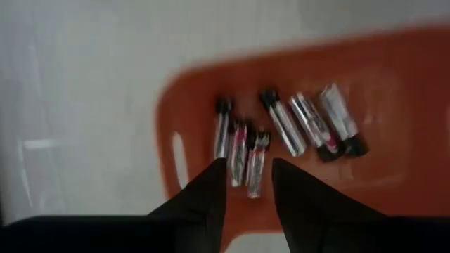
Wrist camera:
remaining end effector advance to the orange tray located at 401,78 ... 40 mm.
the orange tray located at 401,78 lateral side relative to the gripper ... Right.
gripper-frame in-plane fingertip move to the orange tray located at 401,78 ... 94 mm right, 38 mm up.
